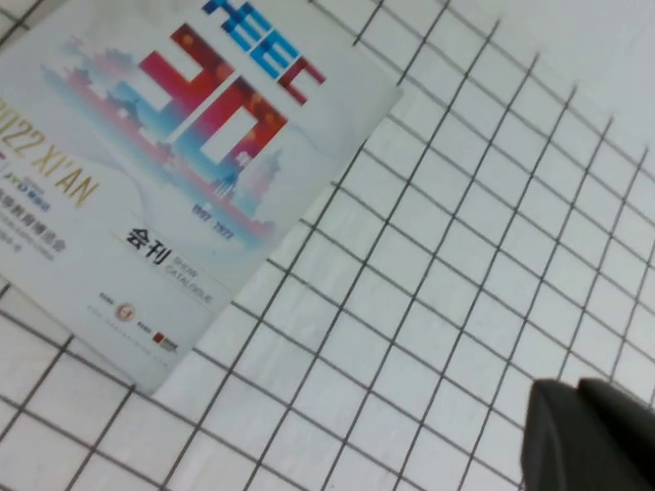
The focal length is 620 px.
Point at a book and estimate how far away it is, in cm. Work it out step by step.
Pixel: (174, 174)
Edge pixels: (27, 32), (277, 244)
Apparent span = √((277 - 27)² + (244 - 32)²) = 328 px
True span ≈ 21.7 cm
Distance = focal length × true span / apparent span = 620 × 21.7 / 328 = 41.0 cm
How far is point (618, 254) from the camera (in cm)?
58.0
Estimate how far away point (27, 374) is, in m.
0.381
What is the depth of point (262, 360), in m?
0.434
